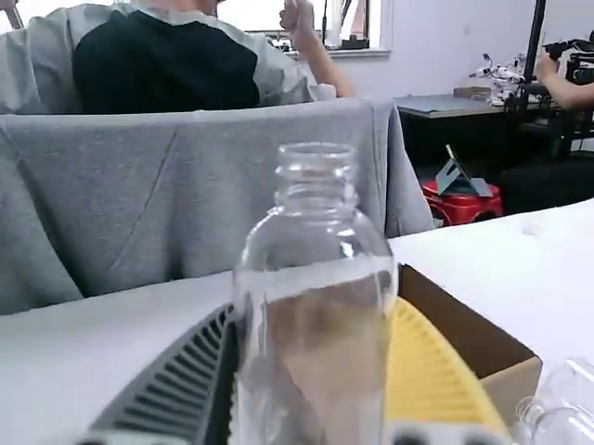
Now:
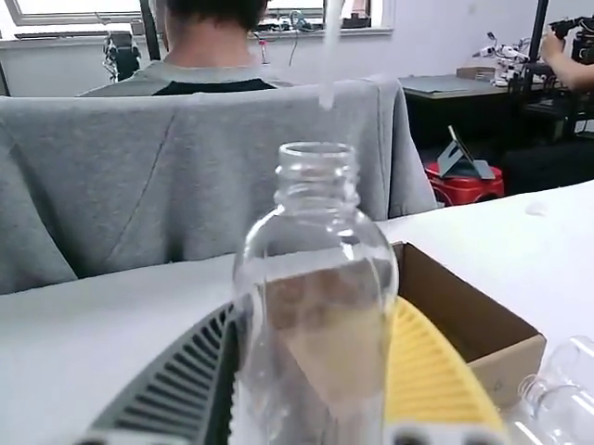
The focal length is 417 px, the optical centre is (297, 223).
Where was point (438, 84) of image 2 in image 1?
[436, 104]
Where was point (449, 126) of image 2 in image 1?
[447, 145]
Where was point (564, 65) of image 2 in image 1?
[559, 85]
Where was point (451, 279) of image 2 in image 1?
[449, 298]
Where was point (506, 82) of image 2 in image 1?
[502, 102]
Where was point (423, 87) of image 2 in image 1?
[421, 106]
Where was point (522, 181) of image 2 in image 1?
[519, 199]
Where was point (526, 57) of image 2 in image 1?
[521, 77]
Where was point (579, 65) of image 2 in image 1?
[573, 85]
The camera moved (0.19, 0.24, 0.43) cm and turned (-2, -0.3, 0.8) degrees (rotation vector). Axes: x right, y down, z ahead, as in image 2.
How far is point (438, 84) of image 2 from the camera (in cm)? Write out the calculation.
Match in image 1: (436, 104)
Lens distortion: small
Without the rotation = (436, 104) rotated by (2, 0.3, -0.8) degrees = (438, 86)
Disparity in y = 86 - 84 = 2 px, too small to triangulate
Depth by eye ≈ 174.8 cm
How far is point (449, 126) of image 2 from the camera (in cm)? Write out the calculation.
Match in image 1: (447, 145)
Lens distortion: small
Without the rotation = (447, 145) rotated by (2, 0.3, -0.8) degrees = (449, 128)
Disparity in y = 128 - 126 = 2 px, too small to triangulate
Depth by eye ≈ 159.3 cm
